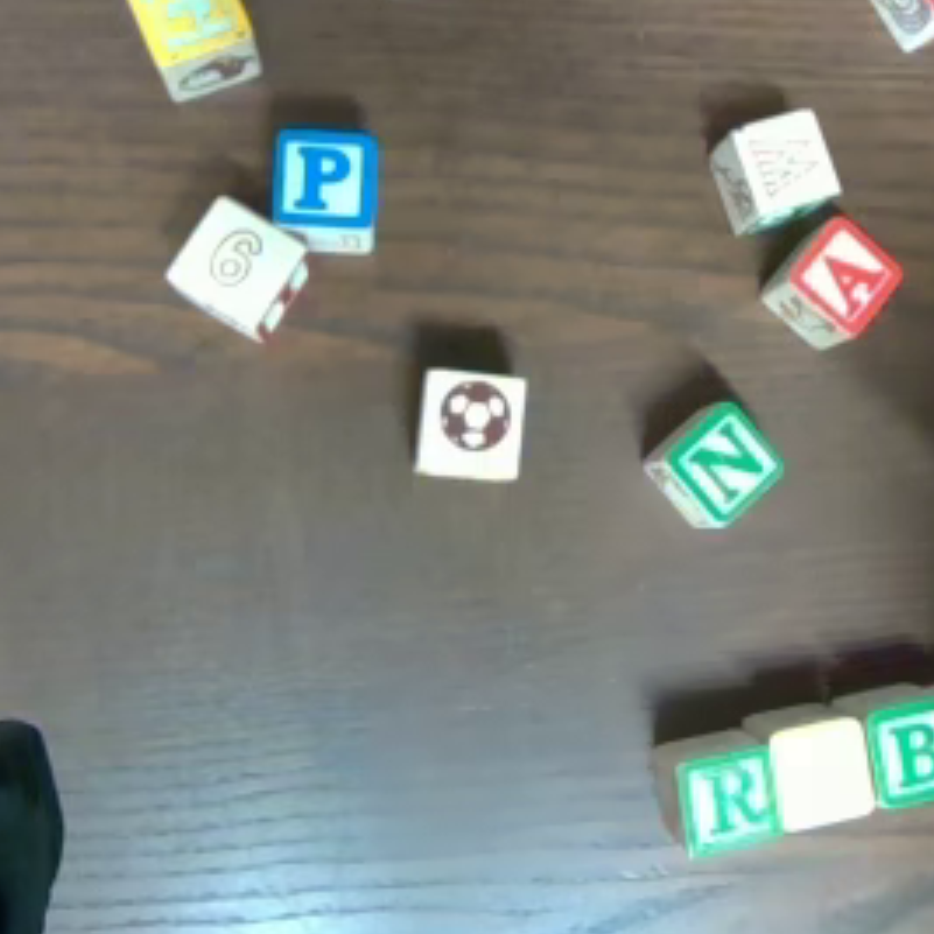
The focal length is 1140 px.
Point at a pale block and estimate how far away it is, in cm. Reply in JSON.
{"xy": [816, 778], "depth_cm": 34.4}
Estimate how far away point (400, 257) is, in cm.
37.3
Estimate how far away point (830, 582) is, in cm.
38.6
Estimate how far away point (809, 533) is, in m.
0.39
